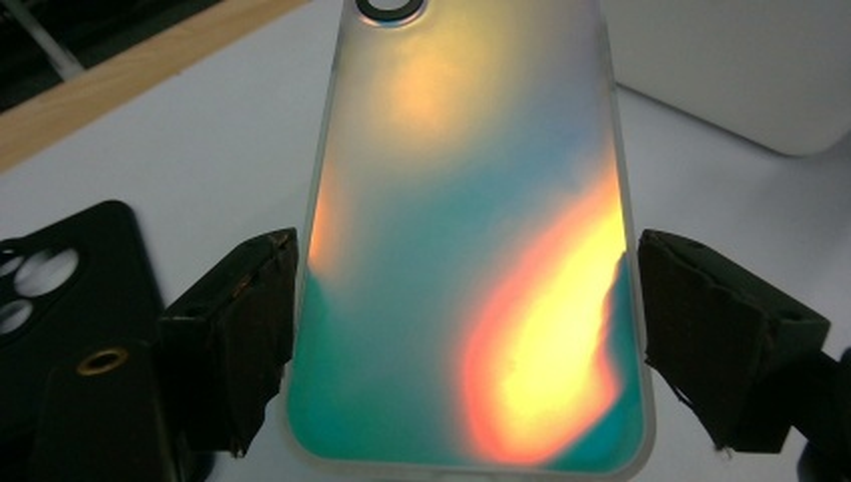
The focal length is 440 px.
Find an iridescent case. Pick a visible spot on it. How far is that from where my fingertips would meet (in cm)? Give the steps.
Where the fingertips would meet: at (462, 270), depth ≈ 11.4 cm
Iridescent case: at (468, 372), depth ≈ 8.3 cm
Forward = object depth - fingertip depth = 8.3 - 11.4 = -3.1 cm
Right of the fingertips ≈ -0.1 cm
Down from the fingertips ≈ 1.7 cm
Distance = √(forward² + right² + down²) = √((-3.1)² + (-0.1)² + 1.7²) = 3.5 cm
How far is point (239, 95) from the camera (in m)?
0.292
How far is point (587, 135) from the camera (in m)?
0.098
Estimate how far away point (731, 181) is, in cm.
23.3
